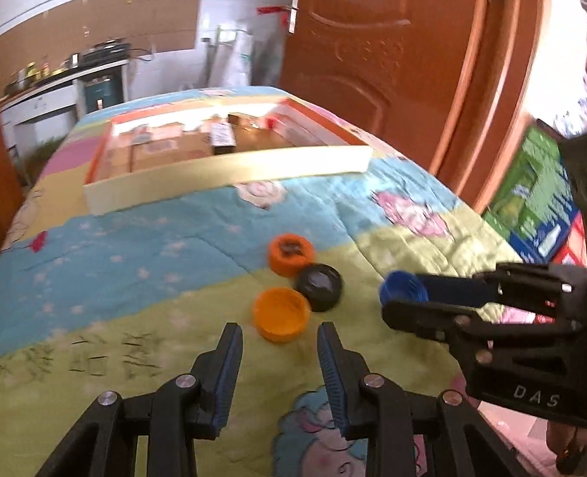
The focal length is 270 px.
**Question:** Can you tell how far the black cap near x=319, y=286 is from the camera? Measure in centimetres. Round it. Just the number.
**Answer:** 15

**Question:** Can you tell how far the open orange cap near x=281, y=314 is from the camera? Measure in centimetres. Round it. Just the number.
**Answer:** 14

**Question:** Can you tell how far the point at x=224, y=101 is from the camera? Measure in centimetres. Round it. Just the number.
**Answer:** 38

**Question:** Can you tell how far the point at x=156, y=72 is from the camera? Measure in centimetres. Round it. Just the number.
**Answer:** 153

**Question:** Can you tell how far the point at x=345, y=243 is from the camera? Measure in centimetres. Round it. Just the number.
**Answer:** 20

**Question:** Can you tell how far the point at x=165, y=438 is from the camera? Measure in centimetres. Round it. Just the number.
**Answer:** 5

